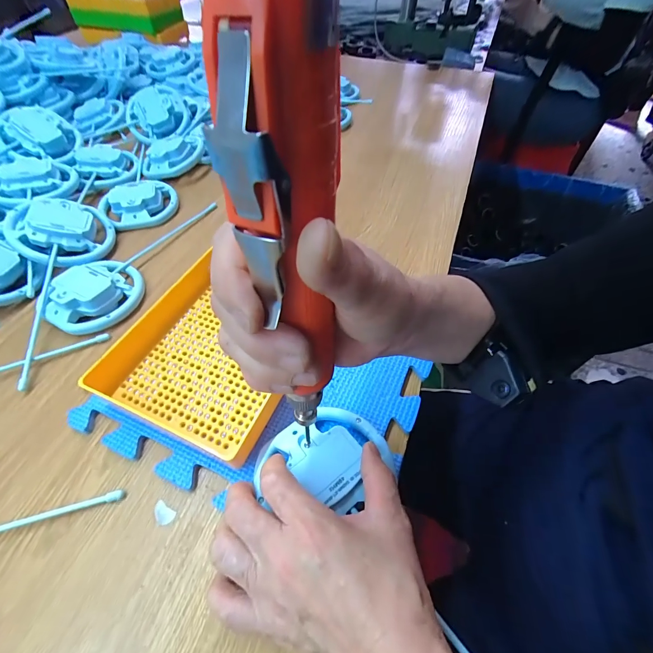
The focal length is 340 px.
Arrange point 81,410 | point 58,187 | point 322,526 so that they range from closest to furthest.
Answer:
1. point 322,526
2. point 81,410
3. point 58,187

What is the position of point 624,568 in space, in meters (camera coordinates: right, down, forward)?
(0.184, 0.149, 0.209)

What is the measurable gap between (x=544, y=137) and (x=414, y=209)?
1.100 metres

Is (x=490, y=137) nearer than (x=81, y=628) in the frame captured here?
No

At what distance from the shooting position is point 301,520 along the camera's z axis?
0.610 ft

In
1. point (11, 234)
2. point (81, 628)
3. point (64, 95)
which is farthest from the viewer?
point (64, 95)

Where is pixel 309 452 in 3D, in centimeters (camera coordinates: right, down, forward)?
(-1.2, 9.0, 24.4)

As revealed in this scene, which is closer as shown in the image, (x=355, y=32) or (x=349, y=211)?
(x=349, y=211)

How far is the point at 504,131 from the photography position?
1.165 meters

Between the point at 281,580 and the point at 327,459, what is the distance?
7.8cm

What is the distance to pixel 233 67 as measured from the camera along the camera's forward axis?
8.2 centimetres

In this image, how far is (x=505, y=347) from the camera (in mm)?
232

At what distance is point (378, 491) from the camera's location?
21.3cm

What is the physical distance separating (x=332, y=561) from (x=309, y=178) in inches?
7.05

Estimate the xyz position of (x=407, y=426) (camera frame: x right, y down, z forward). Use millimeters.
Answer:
(68, 84, 285)

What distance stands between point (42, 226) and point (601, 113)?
65.57 inches

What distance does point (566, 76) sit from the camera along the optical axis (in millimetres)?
1036

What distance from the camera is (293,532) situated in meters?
0.184

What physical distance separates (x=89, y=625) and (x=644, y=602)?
1.098 ft

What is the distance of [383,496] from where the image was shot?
212mm

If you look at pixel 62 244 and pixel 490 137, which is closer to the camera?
pixel 62 244

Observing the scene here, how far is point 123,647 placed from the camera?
0.211m

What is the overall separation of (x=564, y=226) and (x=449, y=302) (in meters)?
1.378
